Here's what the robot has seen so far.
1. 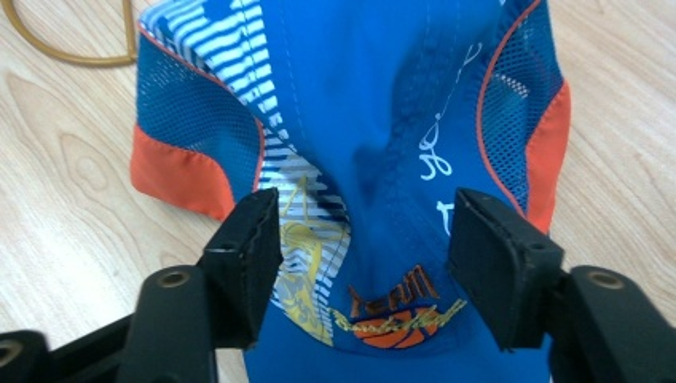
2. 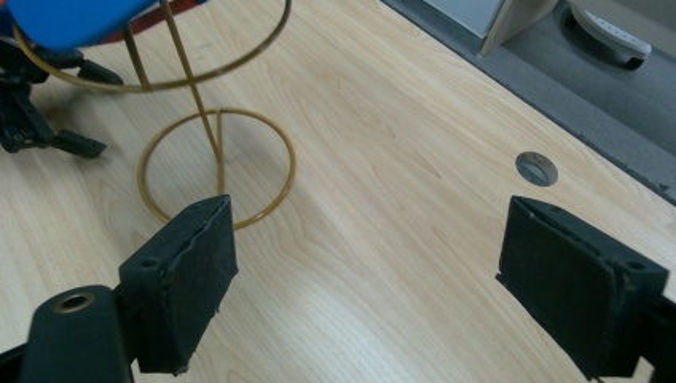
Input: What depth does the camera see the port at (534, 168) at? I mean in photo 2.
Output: Close to 40.7cm.
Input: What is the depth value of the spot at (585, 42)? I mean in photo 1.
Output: 20.4cm.
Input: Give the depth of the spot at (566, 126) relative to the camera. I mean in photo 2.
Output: Roughly 130.7cm from the viewpoint.
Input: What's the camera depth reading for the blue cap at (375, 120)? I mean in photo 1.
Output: Somewhere near 8.7cm.
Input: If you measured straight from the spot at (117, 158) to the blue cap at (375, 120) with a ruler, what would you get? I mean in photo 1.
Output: I get 18.0cm.
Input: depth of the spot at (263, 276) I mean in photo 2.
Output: Approximately 31.2cm.
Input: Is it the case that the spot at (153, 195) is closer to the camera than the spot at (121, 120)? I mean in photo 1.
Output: Yep
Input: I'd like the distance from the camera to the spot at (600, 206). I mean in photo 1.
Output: Roughly 18.5cm.
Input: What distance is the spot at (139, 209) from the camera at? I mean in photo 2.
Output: Estimated at 33.4cm.
